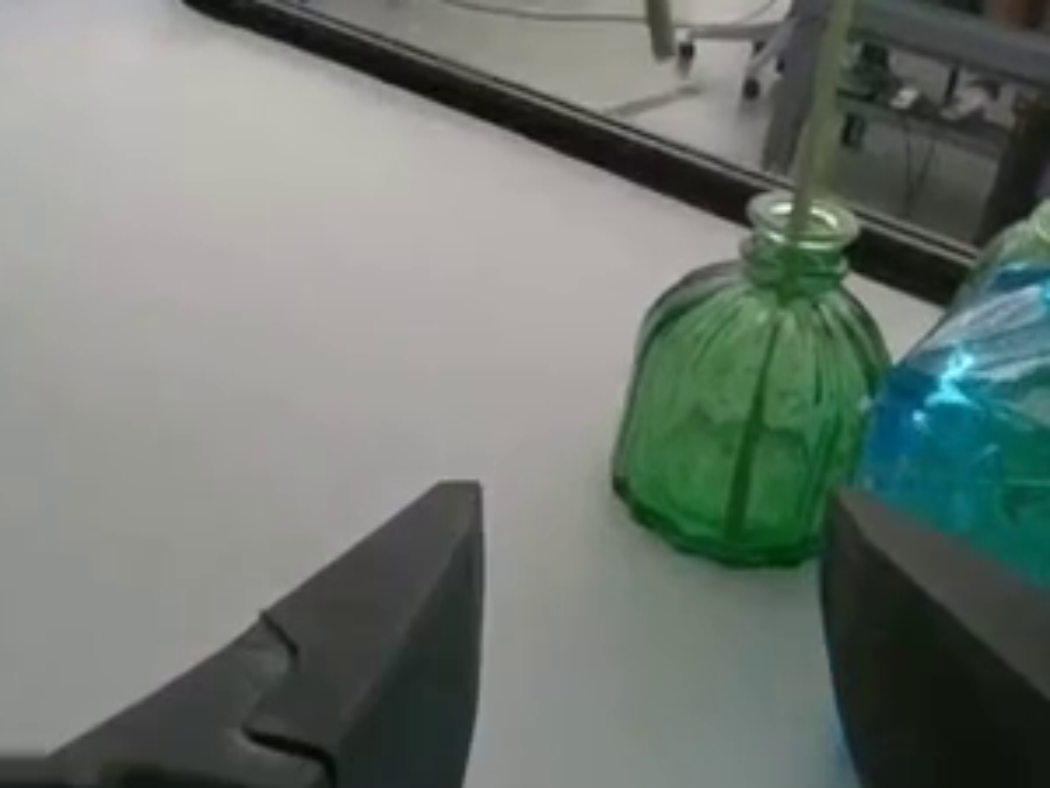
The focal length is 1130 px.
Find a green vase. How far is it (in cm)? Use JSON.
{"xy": [764, 358], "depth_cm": 25.9}
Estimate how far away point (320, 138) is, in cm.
46.7
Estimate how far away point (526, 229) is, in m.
0.425
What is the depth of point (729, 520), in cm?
26.7
